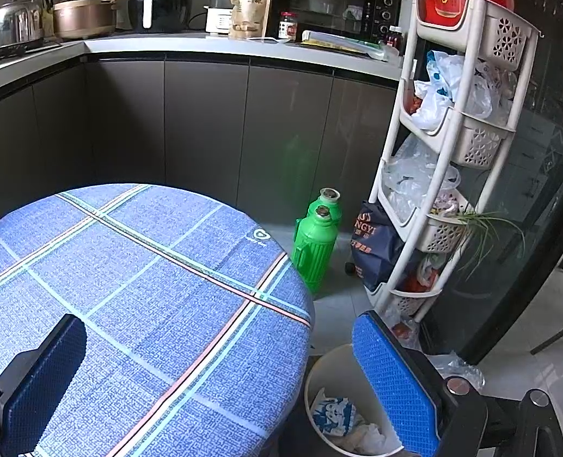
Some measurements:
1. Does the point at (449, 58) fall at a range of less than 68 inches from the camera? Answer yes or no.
Yes.
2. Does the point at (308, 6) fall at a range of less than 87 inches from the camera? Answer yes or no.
Yes.
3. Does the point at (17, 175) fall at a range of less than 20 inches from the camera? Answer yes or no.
No.
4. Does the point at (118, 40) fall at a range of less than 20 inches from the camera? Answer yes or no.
No.
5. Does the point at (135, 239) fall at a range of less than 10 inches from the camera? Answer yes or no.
No.
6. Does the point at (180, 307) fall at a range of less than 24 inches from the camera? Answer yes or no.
Yes.
